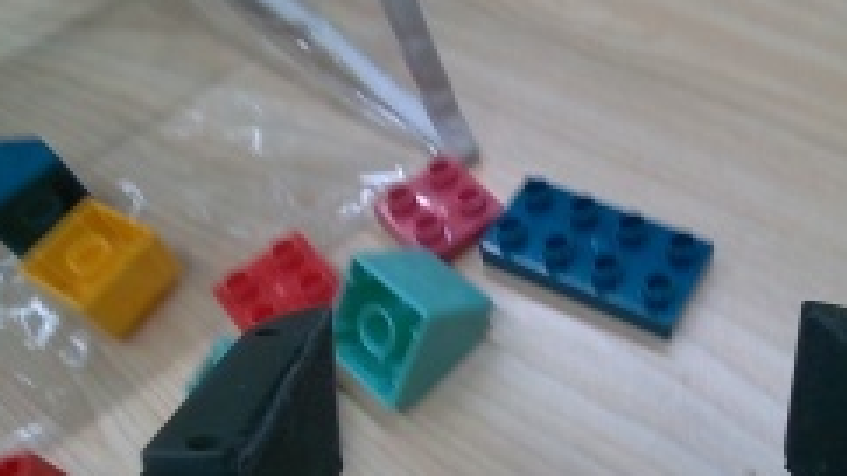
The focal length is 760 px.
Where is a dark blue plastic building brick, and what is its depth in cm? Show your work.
Pixel: (628, 264)
Opposite edges: (506, 214), (690, 291)
Size in pixels = √((690 - 506)² + (291 - 214)²) = 199 px
Actual size ≈ 5.9 cm
Depth = focal length · actual size / size in pixels = 760 · 5.9 / 199 = 22.5 cm
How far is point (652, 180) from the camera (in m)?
0.250
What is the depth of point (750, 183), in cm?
24.4
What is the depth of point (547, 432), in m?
0.207
